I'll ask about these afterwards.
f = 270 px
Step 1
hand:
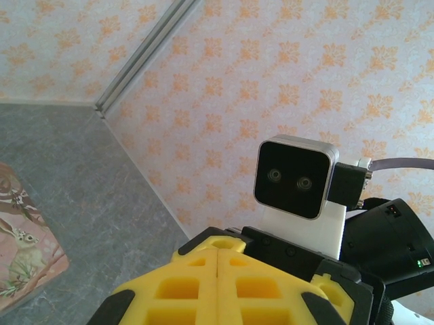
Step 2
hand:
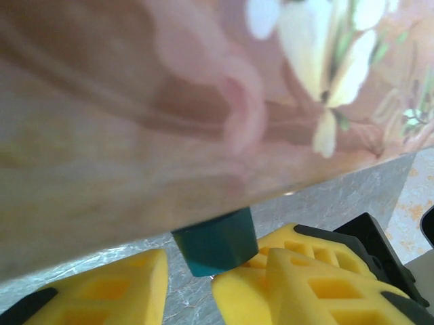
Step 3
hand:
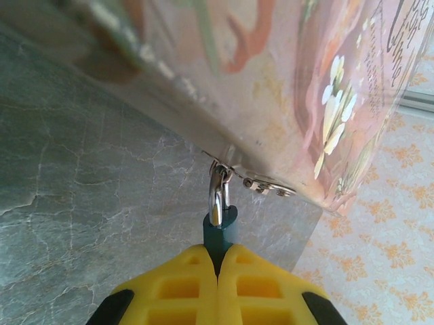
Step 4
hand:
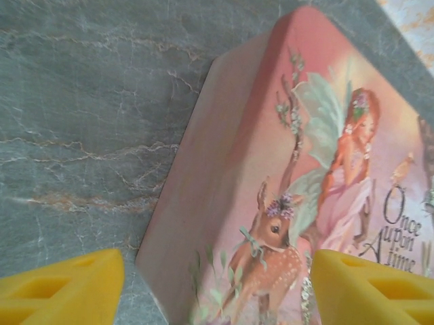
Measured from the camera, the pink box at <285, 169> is 129 mm away.
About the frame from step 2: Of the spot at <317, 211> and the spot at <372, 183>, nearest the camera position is the spot at <317, 211>.
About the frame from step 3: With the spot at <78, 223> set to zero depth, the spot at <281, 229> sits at 258 mm.
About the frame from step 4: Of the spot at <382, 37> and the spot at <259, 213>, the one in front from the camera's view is the spot at <259, 213>.
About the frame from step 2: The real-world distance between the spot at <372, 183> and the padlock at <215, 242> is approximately 337 mm.
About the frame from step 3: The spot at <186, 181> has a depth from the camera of 176 mm.
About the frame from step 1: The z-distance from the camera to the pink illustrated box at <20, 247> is 317 mm.
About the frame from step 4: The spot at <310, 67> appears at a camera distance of 134 mm.
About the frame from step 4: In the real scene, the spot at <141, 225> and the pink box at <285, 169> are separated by 107 mm, point to point.
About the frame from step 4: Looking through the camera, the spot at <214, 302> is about 113 mm away.
